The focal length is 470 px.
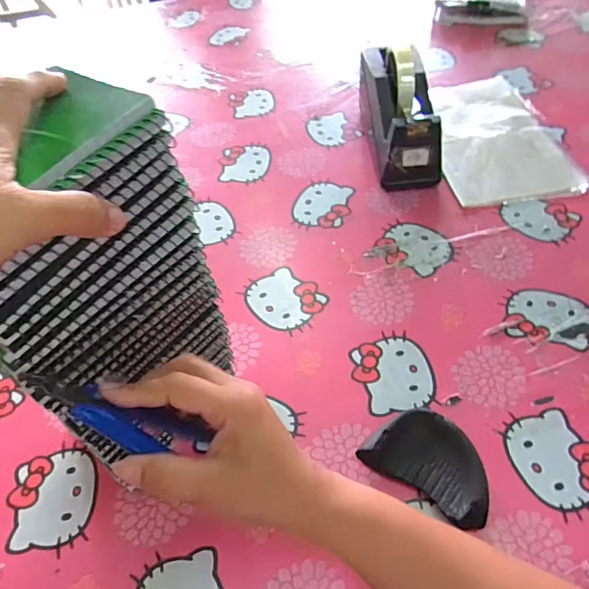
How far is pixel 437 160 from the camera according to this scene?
56.7cm

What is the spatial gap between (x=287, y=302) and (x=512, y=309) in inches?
9.28

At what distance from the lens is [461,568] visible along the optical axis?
265 mm

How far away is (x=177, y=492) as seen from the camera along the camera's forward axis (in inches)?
9.74

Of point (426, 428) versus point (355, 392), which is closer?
point (426, 428)

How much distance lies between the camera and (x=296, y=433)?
0.427 metres

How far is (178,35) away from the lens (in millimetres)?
932

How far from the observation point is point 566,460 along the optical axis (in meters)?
0.394

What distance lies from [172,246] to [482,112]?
601mm

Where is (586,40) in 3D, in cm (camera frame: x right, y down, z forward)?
(50.0, -43.4, 79.9)

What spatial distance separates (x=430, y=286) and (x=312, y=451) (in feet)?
0.721

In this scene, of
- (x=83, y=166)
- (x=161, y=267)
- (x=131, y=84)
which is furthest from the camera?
(x=131, y=84)

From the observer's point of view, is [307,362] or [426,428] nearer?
[426,428]

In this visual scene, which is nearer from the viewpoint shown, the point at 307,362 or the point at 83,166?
the point at 83,166

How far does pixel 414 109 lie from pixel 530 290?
24.7cm

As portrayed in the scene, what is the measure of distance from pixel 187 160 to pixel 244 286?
250 mm

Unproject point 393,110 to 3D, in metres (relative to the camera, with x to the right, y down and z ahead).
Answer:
(0.124, -0.230, 0.591)

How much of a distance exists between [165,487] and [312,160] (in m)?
0.506

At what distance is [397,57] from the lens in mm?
582

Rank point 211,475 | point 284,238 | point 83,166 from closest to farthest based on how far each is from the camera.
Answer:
point 83,166 → point 211,475 → point 284,238

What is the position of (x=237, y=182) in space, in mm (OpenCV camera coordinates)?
(-76, -151, 640)

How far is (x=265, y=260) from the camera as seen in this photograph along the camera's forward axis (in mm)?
551

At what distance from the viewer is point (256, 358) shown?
1.559 ft
